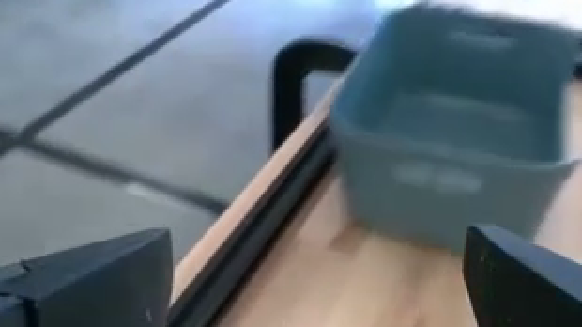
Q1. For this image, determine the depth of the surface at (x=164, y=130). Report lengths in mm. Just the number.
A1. 1990

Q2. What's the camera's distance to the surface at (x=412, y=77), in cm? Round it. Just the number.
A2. 51

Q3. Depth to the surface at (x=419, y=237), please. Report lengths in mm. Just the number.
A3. 381

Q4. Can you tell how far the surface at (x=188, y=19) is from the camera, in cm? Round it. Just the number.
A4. 273

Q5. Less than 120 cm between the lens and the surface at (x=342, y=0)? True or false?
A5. false

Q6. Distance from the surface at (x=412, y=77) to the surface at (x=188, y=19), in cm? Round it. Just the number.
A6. 237

